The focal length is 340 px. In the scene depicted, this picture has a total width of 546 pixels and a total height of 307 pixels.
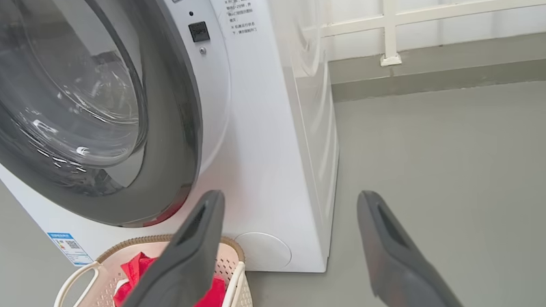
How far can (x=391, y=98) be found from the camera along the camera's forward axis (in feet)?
4.09

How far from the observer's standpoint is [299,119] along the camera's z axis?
0.49 m

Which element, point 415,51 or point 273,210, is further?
point 415,51

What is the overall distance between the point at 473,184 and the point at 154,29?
29.24 inches

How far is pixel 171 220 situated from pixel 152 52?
322mm

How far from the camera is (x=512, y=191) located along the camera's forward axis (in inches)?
28.27

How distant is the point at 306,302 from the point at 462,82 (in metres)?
0.98

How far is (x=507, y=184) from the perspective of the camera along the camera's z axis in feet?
2.43

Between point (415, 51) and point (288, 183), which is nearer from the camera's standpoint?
point (288, 183)

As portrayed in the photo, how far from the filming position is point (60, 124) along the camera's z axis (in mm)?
583

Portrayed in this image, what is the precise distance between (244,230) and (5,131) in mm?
432

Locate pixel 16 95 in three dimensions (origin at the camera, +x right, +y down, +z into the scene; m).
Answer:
(-0.422, -0.096, 0.555)

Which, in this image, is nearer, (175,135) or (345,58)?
(175,135)

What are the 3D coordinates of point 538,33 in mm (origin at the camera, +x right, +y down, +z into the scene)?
(1010, -456, 1252)

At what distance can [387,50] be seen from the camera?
1302 mm

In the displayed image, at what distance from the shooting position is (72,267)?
839 mm

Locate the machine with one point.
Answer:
[311, 104]

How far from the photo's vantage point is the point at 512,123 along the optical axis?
93.7 centimetres
